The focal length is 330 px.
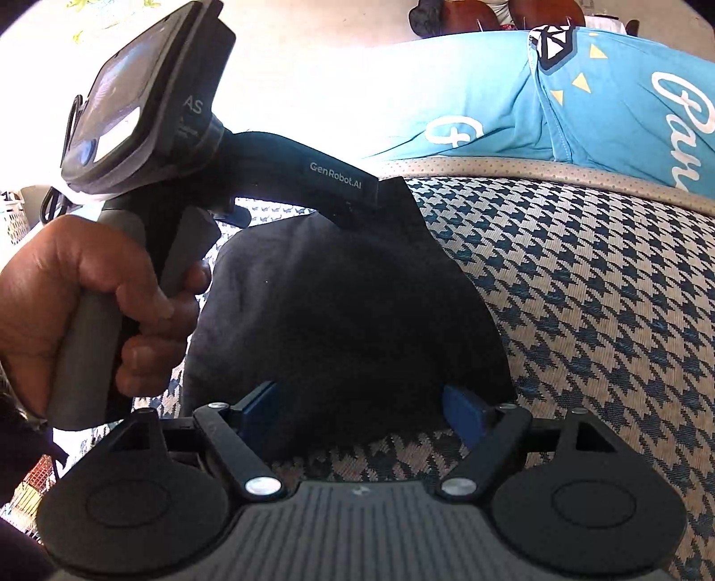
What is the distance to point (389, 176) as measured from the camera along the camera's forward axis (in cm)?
38.6

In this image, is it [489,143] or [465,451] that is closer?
[465,451]

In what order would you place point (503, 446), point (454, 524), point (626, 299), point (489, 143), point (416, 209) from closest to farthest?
point (454, 524)
point (503, 446)
point (626, 299)
point (416, 209)
point (489, 143)

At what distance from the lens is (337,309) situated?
0.614 ft

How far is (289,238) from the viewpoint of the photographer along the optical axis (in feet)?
0.818

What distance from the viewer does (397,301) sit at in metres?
0.178

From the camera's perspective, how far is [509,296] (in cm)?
18.9

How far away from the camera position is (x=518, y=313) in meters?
0.179

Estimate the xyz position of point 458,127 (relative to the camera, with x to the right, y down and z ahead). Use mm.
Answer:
(113, -211, 332)

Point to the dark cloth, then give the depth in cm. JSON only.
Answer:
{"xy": [340, 313], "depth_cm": 18.5}

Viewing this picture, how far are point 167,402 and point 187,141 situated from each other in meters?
0.185

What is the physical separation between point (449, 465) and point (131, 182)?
178 millimetres

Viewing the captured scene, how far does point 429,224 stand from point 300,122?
13.27 inches

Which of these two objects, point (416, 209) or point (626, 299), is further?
point (416, 209)

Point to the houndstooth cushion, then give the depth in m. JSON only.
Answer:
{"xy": [581, 313], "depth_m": 0.162}

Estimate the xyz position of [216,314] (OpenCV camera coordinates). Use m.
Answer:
(-0.107, 0.003, 0.233)

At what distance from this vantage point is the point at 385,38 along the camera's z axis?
1148 millimetres

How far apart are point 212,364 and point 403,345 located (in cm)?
12.4

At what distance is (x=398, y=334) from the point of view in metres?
0.168
